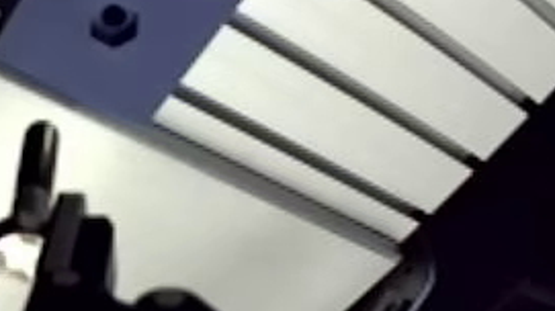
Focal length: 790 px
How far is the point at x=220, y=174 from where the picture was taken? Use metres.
0.436 metres
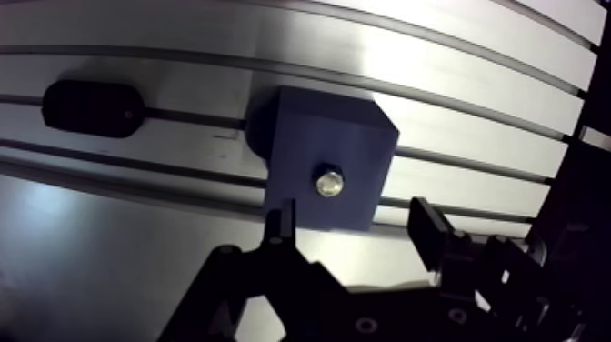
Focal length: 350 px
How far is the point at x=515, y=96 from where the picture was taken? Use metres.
0.259 metres
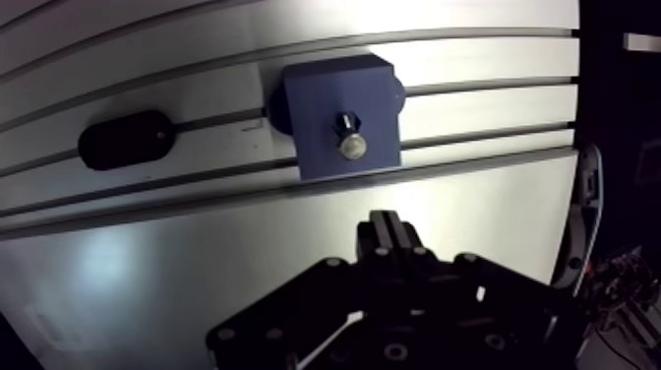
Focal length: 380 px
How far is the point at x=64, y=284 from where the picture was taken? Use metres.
0.385 metres
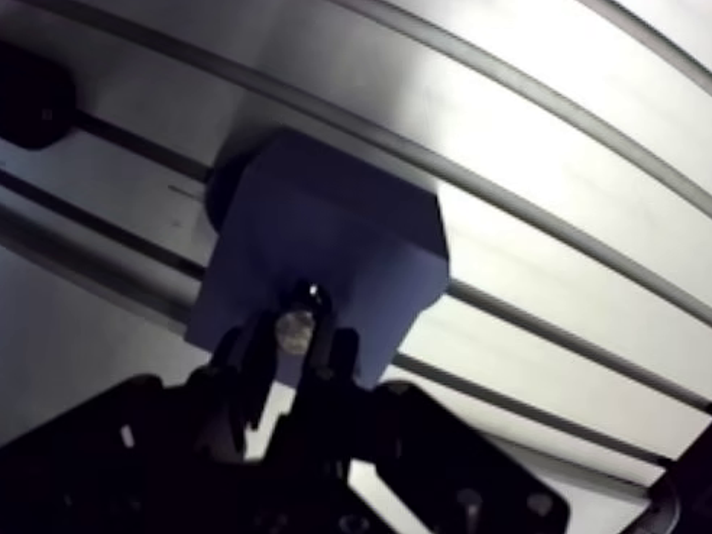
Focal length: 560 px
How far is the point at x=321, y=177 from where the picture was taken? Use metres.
0.195 metres
